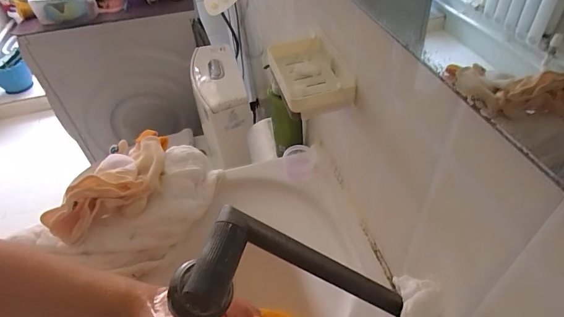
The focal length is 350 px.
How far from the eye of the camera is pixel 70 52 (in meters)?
1.257

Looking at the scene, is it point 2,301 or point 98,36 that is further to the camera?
point 98,36

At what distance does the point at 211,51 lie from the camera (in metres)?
1.171

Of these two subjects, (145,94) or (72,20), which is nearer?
(72,20)

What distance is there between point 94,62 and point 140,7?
0.873ft

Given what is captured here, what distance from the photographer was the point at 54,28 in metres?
1.188

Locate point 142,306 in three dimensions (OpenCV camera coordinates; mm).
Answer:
(-127, 134, 318)

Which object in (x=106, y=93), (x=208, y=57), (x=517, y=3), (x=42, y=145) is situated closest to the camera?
(x=208, y=57)

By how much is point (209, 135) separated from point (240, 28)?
0.903m

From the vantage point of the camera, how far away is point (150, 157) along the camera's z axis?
0.535 metres

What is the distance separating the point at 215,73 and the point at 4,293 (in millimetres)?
824

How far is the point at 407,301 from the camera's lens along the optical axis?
275 millimetres

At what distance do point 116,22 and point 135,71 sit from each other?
18.9 centimetres

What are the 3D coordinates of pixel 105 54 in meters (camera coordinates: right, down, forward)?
(-0.640, -0.378, 1.272)

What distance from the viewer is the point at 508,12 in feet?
7.006

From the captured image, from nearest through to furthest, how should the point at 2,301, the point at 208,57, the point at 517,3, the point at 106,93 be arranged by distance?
the point at 2,301 < the point at 208,57 < the point at 106,93 < the point at 517,3

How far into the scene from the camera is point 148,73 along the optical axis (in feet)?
4.366

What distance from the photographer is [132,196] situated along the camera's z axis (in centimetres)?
47.5

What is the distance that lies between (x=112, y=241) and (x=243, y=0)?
1.273m

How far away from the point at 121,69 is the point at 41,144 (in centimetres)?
153.0

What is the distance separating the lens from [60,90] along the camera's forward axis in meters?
1.351

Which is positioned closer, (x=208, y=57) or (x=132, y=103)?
(x=208, y=57)

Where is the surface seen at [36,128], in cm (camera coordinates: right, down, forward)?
(-167.4, -20.4, 239.0)
